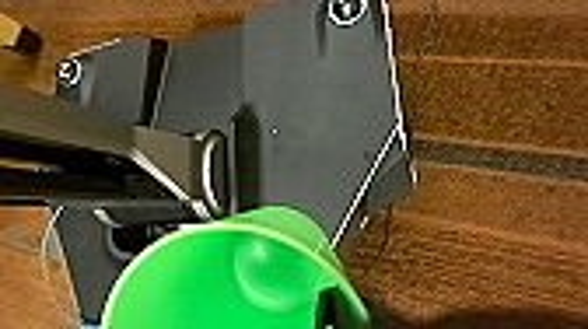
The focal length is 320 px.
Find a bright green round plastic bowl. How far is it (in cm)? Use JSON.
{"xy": [236, 271], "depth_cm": 17.9}
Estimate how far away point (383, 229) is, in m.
0.680
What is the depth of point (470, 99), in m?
0.664
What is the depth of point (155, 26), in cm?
94.2
